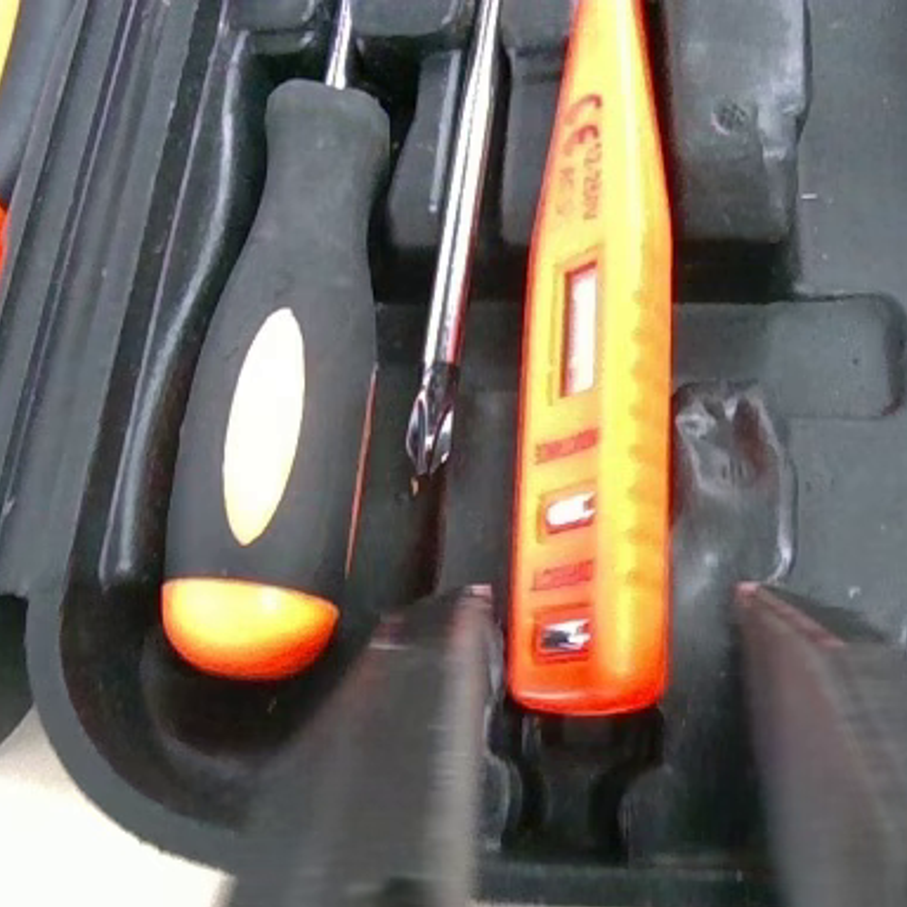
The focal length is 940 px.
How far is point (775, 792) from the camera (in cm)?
9.0
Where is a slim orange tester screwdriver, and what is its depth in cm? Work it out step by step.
Location: (589, 355)
Endpoints: (525, 354), (669, 360)
Apparent span = sqrt((669 - 525)**2 + (360 - 354)**2) = 144 px
Physical span ~ 1.8 cm
Distance from the camera = focal length * physical span / apparent span = 940 * 1.8 / 144 = 11.8 cm
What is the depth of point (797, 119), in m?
0.118
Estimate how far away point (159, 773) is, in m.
0.104
